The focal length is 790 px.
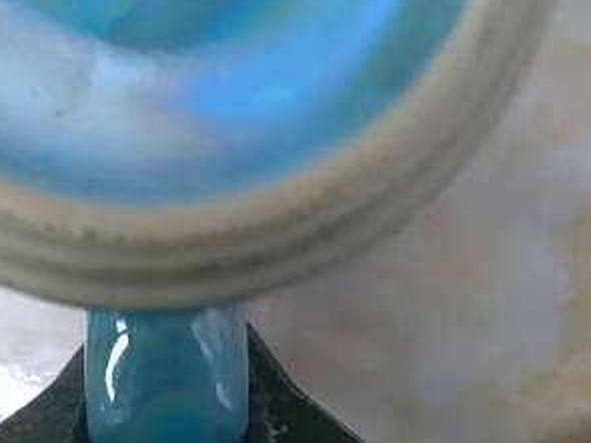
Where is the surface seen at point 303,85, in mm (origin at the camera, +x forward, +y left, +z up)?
(70, -1, 12)

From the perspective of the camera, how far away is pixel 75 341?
0.620 feet

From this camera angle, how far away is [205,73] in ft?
0.227

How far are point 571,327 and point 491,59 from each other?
5.51 inches

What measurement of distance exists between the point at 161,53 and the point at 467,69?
0.088 ft

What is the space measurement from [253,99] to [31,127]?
0.020 m

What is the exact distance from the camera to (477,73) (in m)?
0.071

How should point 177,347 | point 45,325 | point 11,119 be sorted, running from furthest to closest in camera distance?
point 45,325 → point 177,347 → point 11,119

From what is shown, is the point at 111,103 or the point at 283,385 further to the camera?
the point at 283,385

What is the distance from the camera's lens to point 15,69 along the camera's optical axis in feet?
0.225

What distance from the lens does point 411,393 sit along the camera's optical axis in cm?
19.6

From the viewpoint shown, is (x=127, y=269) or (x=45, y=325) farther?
(x=45, y=325)

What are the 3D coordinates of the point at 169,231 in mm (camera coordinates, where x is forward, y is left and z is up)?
(70, 11, -1)

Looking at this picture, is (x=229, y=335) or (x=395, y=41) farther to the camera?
(x=229, y=335)

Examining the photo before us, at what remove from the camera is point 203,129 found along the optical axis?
0.228ft

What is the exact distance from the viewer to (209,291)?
73mm

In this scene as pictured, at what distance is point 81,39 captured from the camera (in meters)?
0.069

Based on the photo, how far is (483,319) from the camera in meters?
0.195

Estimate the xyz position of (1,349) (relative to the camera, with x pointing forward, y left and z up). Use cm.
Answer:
(18.8, 7.3, -3.2)

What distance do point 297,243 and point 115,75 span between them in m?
0.022

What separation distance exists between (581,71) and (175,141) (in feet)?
0.482

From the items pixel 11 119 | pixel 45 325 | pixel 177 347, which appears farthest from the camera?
pixel 45 325
